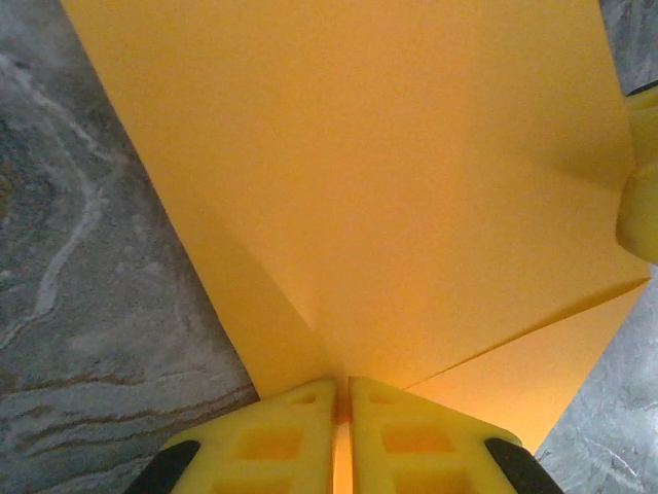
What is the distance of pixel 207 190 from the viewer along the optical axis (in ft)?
0.21

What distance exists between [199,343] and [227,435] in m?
0.02

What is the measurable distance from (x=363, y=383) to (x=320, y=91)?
5.8cm

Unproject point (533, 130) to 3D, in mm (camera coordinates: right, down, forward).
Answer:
(51, -30, 103)

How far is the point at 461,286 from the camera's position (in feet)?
0.32

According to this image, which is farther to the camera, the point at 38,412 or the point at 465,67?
the point at 465,67

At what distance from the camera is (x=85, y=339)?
0.06 meters

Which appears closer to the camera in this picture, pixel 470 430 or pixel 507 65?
pixel 470 430

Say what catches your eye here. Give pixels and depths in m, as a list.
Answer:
- sheet (391, 185): 0.083 m

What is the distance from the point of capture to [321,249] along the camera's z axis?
3.07 inches

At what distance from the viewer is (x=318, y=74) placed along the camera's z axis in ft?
0.23

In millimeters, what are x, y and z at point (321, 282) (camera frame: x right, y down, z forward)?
(-3, 7, 80)

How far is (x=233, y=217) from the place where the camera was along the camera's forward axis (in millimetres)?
68

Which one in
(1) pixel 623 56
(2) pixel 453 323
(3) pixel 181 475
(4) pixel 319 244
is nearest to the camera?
(3) pixel 181 475

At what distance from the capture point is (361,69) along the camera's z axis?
7.4 cm

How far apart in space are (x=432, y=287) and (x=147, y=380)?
62 mm

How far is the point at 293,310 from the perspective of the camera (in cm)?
7.8

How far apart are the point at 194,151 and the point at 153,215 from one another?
0.01 meters
